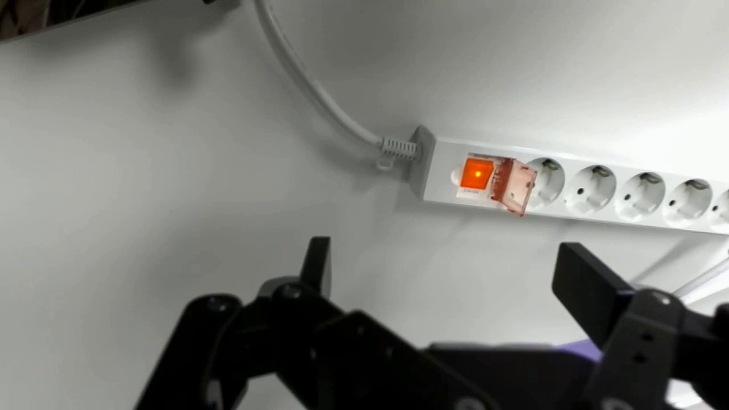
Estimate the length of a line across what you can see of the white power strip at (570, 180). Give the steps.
True size ≈ 4.8 cm
Edges: (565, 217), (575, 156)
Size in the image = √((575 - 565)² + (217 - 156)²) = 62 px
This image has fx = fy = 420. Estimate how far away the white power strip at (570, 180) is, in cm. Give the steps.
Distance = focal length · true size / size in the image = 420 · 4.8 / 62 = 32.5 cm
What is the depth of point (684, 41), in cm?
31.5
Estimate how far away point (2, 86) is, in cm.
27.2
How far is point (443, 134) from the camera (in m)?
0.320
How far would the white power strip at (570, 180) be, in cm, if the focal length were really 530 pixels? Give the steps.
Distance = focal length · true size / size in the image = 530 · 4.8 / 62 = 41.0 cm
